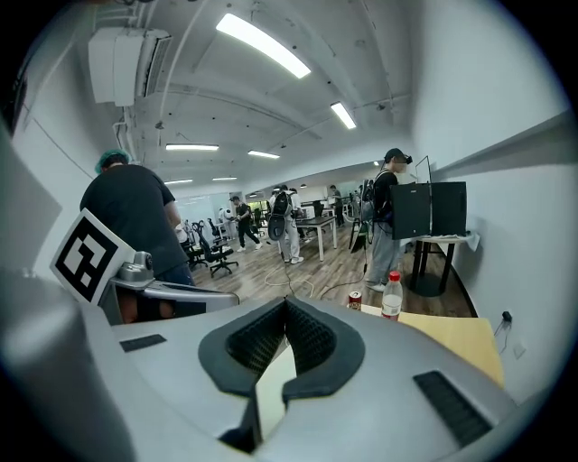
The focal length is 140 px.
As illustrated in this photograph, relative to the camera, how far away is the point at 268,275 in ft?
7.573

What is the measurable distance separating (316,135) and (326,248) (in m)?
3.740

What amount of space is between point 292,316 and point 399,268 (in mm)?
2410

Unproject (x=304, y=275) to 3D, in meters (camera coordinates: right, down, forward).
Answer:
(0.278, 0.772, 2.124)

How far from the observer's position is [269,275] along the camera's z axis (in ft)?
7.553

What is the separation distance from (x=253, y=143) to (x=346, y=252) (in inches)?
181.27

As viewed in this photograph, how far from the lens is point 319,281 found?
6.246 feet

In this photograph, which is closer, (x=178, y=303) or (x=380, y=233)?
(x=178, y=303)

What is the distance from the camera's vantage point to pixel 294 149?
492.9 centimetres

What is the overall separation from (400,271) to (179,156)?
6.810 meters

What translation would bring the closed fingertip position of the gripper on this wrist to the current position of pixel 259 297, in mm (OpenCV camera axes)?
(-375, 902, 1631)

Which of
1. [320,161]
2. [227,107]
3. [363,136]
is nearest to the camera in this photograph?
[227,107]

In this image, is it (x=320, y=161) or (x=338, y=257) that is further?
(x=320, y=161)

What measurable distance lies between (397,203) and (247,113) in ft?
12.072

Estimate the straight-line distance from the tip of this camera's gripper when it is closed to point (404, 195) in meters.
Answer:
1.297

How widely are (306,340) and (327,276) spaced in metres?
2.099

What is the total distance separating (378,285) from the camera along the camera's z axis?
1.421 meters

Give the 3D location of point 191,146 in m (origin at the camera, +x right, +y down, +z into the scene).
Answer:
(-2.121, -1.807, 2.405)

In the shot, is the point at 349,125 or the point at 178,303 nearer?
the point at 178,303

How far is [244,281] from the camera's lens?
2236 millimetres

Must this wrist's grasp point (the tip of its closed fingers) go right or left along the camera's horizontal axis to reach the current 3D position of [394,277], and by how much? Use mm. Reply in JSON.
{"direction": "right", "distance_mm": 317}

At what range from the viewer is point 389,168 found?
3.748ft

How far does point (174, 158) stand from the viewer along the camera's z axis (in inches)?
150.70

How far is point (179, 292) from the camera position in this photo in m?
0.097

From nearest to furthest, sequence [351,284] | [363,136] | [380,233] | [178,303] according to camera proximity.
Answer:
[178,303], [380,233], [351,284], [363,136]

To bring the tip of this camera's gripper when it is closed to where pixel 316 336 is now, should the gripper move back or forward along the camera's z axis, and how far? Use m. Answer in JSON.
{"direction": "back", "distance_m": 0.035}

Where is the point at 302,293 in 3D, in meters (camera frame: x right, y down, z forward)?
(0.203, 0.867, 1.687)
